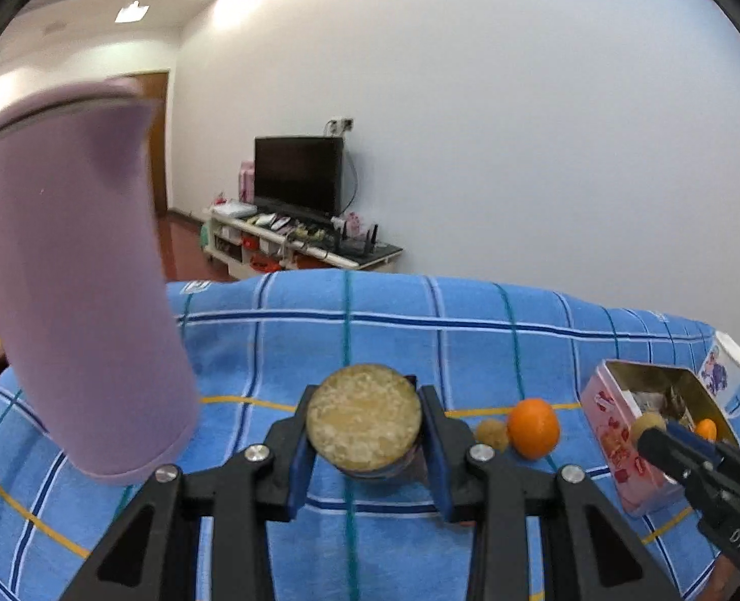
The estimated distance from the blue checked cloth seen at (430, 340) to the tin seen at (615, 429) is 19.3 centimeters.
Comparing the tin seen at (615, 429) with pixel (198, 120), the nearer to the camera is the tin seen at (615, 429).
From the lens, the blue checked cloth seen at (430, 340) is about 26.4 centimeters away.
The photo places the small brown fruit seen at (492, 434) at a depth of 19.6 centimeters.
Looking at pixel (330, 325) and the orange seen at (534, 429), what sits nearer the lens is the orange seen at (534, 429).
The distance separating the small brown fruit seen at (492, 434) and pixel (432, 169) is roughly 139.8 centimeters.
